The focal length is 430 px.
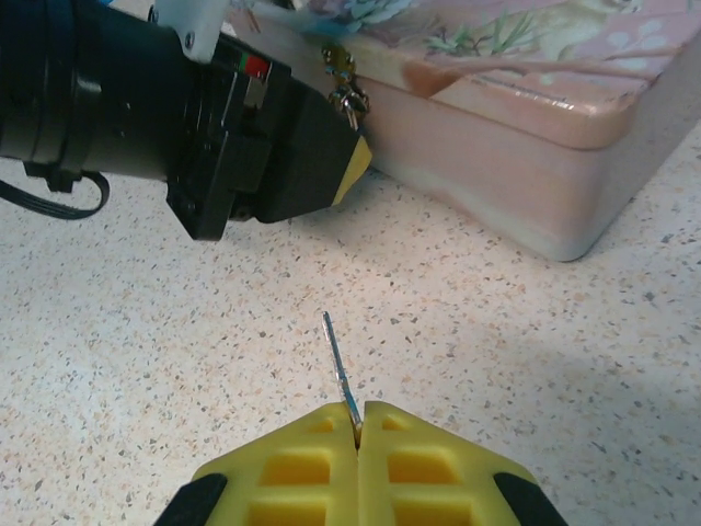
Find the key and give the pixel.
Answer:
[338,356]

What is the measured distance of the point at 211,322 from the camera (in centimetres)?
24.2

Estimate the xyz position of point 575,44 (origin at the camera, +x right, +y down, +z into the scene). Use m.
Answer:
(0.078, -0.077, 0.147)

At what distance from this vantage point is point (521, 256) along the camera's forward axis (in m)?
0.208

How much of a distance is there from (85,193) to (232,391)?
0.801 feet

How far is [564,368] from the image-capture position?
6.92 inches

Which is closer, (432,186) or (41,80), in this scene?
(41,80)

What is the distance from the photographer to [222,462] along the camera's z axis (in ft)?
0.222

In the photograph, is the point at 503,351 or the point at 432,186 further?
the point at 432,186

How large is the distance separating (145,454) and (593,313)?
22.1cm

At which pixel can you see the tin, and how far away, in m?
(526, 99), 0.139 m

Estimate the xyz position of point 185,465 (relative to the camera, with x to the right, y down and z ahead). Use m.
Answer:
(-0.079, 0.094, 0.202)

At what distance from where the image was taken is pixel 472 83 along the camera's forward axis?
15.1 cm

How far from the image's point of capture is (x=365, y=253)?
236mm

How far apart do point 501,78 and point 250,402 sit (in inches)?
6.96

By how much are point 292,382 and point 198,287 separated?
0.093 m

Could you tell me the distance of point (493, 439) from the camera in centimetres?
17.0

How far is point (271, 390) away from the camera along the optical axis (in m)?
0.209

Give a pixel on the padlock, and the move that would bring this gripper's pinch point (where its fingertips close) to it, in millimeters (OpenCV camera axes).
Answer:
(348, 96), offset (-3, -114, 107)

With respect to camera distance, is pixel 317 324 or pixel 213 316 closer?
pixel 317 324
